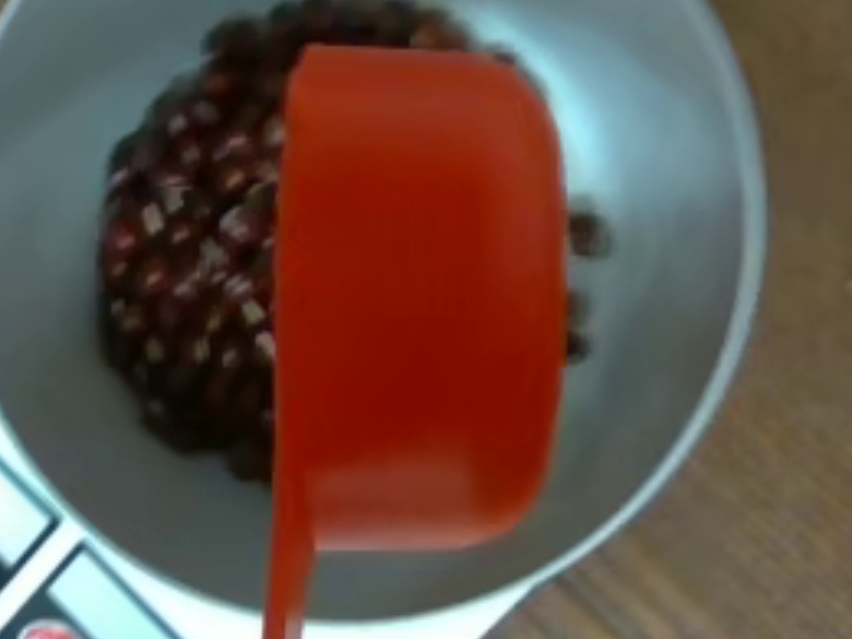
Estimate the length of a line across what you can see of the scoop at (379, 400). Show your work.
Actual span ≈ 2.6 cm
Endpoints: (276, 396), (554, 408)
Apparent span = √((554 - 276)² + (408 - 396)²) = 278 px
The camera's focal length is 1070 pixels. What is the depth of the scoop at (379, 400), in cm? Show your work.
Distance = focal length × actual span / apparent span = 1070 × 2.6 / 278 = 10.0 cm
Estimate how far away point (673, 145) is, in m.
0.170
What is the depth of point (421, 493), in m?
0.099
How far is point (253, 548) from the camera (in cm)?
17.6
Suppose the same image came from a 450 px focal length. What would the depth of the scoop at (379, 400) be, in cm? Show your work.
Distance = focal length × actual span / apparent span = 450 × 2.6 / 278 = 4.2 cm
